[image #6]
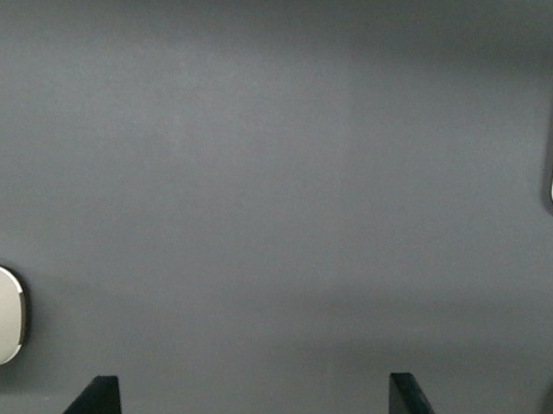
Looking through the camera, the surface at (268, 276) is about 59.8 centimetres away.
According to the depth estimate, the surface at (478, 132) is 58.3 centimetres from the camera.
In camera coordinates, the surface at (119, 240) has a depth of 59.7 centimetres.
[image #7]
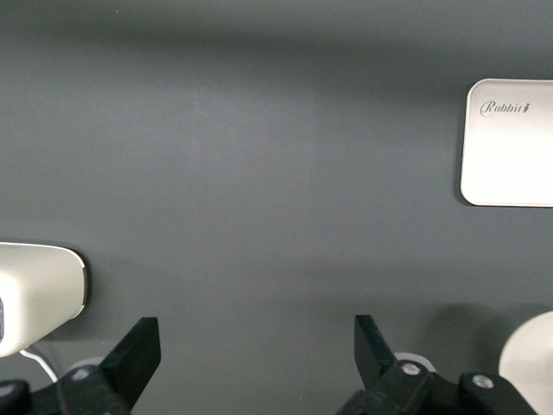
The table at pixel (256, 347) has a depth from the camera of 62.8 centimetres.
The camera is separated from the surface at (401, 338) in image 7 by 62.9 centimetres.
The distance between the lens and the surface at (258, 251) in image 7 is 61.1 centimetres.
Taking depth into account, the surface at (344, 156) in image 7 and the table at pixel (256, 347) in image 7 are 38.7 centimetres apart.
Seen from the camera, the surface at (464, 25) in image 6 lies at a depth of 57.5 centimetres.
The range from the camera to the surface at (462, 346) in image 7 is 63.1 centimetres.
